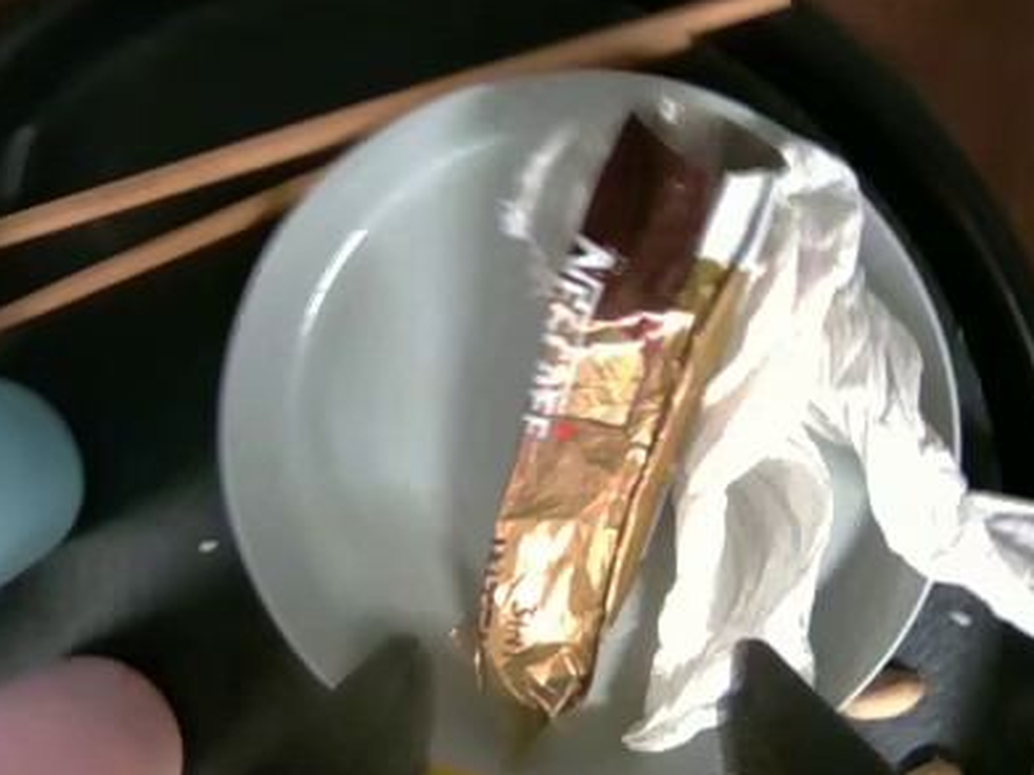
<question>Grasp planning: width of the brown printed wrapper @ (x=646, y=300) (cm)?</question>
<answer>Approx. 3.7 centimeters</answer>
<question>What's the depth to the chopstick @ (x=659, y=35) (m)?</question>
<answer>Approx. 0.206 meters</answer>
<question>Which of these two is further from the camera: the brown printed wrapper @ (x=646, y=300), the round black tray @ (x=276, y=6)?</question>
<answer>The round black tray</answer>
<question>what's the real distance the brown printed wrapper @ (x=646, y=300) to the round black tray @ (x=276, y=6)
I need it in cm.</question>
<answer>Approx. 14.0 centimeters</answer>
